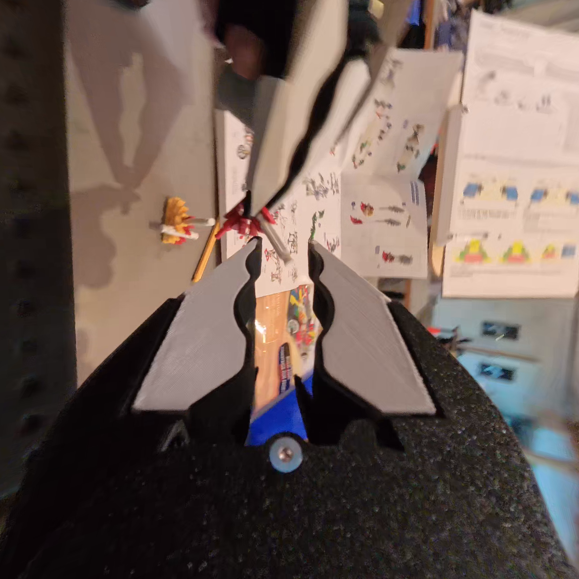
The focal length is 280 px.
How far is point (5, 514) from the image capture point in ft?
0.53

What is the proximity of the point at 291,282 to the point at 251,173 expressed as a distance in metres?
0.24

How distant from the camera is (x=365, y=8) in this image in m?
0.12

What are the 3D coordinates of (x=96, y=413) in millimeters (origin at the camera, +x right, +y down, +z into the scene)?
(-42, 27, 63)

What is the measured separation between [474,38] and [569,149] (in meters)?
0.25

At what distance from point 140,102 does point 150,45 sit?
4.5 cm

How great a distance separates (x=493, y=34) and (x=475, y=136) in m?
0.15

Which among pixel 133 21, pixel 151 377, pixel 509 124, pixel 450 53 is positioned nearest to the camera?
pixel 151 377

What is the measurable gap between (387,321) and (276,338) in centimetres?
28.2

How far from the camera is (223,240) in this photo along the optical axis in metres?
0.27

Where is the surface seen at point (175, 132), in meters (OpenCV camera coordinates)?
(-0.095, -0.131, 0.228)

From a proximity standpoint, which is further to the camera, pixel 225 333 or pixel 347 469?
pixel 225 333

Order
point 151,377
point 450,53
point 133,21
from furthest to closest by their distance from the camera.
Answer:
point 450,53
point 133,21
point 151,377

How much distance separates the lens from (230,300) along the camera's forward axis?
0.309 feet

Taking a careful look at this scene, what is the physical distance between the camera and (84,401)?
0.07 meters

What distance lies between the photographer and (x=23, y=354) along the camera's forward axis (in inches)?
6.10

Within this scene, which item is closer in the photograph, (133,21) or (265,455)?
(265,455)

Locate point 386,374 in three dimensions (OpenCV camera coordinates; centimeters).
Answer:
(2.4, 2.1, 7.2)

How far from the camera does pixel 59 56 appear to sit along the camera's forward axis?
150 millimetres

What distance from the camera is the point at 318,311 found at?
11.2 centimetres

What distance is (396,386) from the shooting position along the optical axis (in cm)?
7.0

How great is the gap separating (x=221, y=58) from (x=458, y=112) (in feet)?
1.17

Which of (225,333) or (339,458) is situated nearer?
(339,458)
